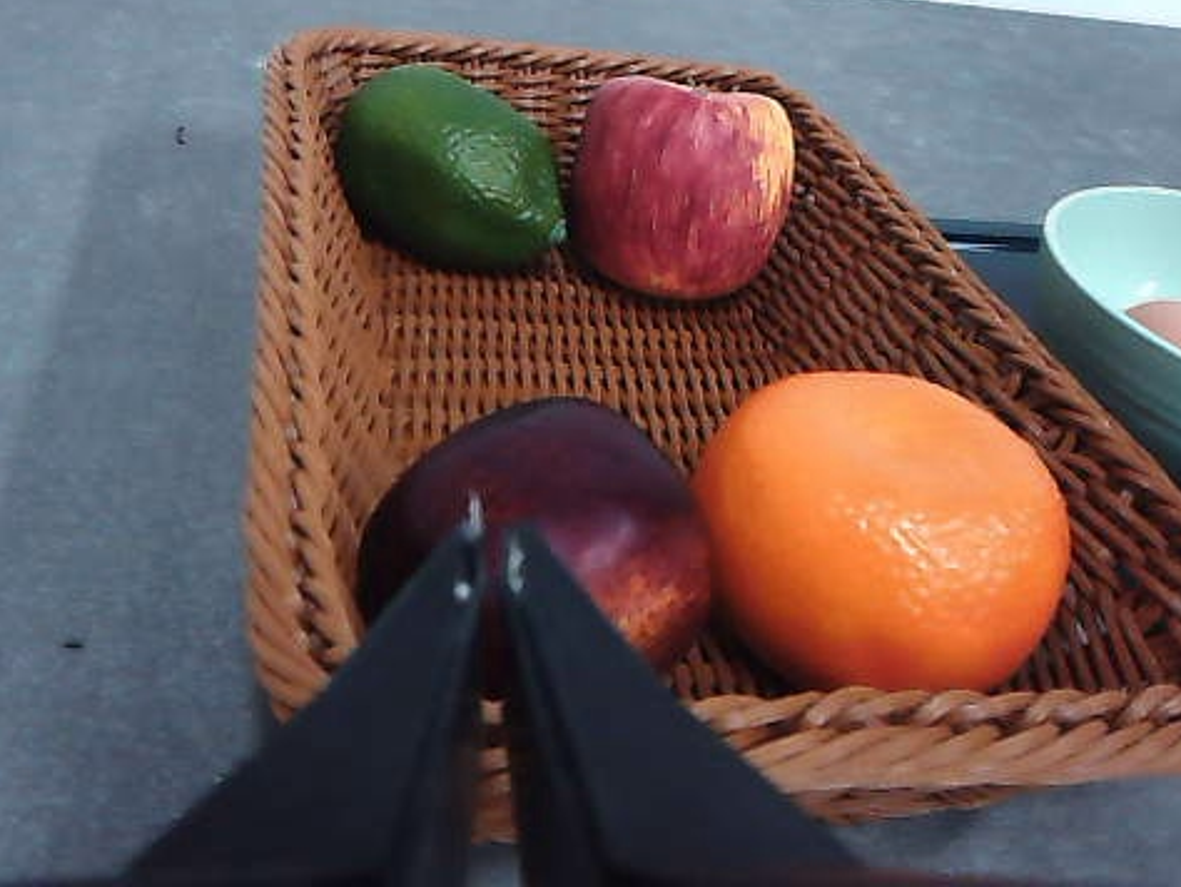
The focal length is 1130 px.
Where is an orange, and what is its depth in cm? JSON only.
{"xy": [888, 526], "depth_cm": 21.7}
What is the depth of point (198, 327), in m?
0.348
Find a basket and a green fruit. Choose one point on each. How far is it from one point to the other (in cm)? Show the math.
Basket: at (379, 350), depth ≈ 32.8 cm
Green fruit: at (447, 170), depth ≈ 34.8 cm
Offset in the image plane ≈ 5.7 cm
Depth offset = 34.8 − 32.8 = 2.0 cm
Total distance = √(offset in the image plane² + depth offset²) = √(5.7² + 2.0²) = 6.0 cm
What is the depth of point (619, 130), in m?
0.348
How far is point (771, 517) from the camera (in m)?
0.227
